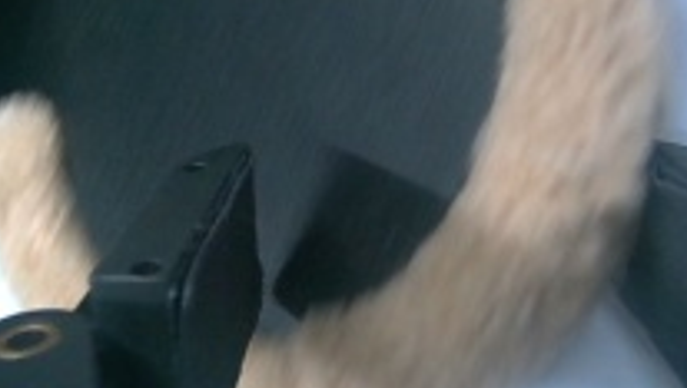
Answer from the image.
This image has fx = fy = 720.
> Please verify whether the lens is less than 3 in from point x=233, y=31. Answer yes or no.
no
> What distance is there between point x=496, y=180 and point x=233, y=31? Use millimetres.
59 mm
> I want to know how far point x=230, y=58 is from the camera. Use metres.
0.130 m
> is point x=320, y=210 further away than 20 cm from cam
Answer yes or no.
no
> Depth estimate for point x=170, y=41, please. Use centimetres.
14.1 cm
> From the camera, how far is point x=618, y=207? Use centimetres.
8.7 cm
